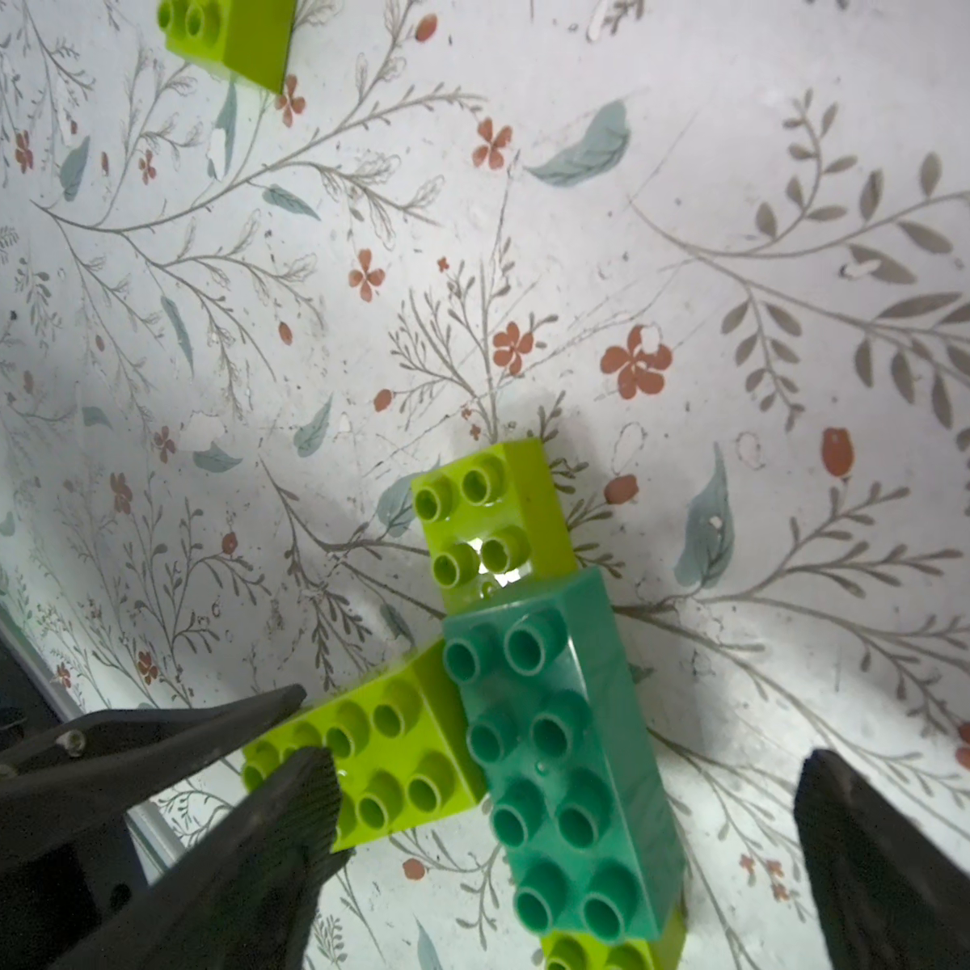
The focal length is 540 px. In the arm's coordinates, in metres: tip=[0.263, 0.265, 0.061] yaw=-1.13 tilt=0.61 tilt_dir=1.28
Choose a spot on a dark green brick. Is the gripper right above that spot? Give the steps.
Dark green brick: pixel (561, 757)
Going straight down, the gripper lands at: (603, 744)
Offset right in the picture ≈ -0.008 m
Offset up in the picture ≈ -0.002 m
Picture right, in the arm's axes = (cos(yaw), sin(yaw)) = (cos(-1.13), sin(-1.13)) = (0.427, -0.904)
Picture up, in the arm's axes = (-sin(yaw), cos(yaw)) = (0.904, 0.427)
Move = offset right × picture right + offset up × picture up = -0.008 × (0.427, -0.904) + (-0.002) × (0.904, 0.427) = (-0.005, 0.006) m
Goal = tip + move = (0.263, 0.265) + (-0.005, 0.006) = (0.258, 0.271) m
Distance to move = √((-0.005)² + 0.006²) = 0.008 m
Lined up (within 0.02 m)? 0.008 < 0.02, so yes
